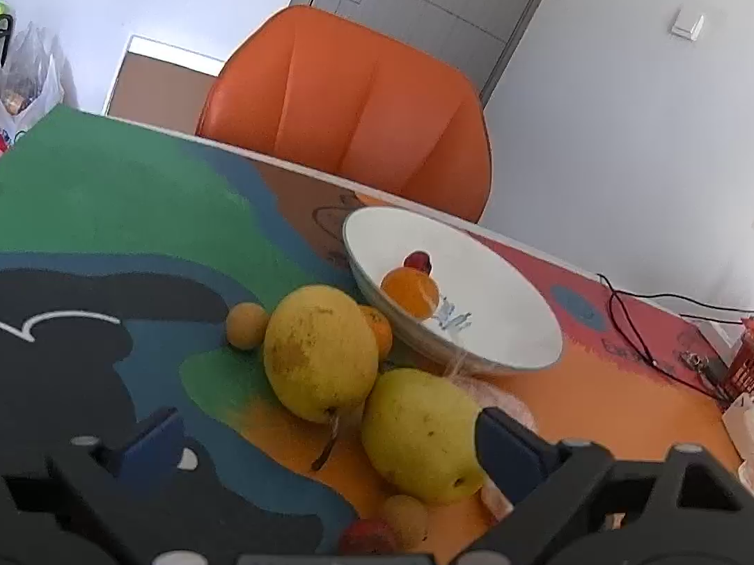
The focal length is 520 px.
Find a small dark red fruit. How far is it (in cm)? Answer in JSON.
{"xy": [367, 538], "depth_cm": 20.3}
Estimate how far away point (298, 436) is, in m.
0.263
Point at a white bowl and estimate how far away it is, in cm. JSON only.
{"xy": [510, 331], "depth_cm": 42.6}
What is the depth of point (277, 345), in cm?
25.9
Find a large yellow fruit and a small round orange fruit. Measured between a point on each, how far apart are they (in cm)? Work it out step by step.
Large yellow fruit: at (321, 347), depth ≈ 25.0 cm
Small round orange fruit: at (409, 287), depth ≈ 36.2 cm
Gap in the image plane ≈ 6.7 cm
Depth gap = 36.2 - 25.0 = 11.2 cm
Distance = √(gap in the image plane² + depth gap²) = √(6.7² + 11.2²) = 13.1 cm
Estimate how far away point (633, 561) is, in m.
0.054
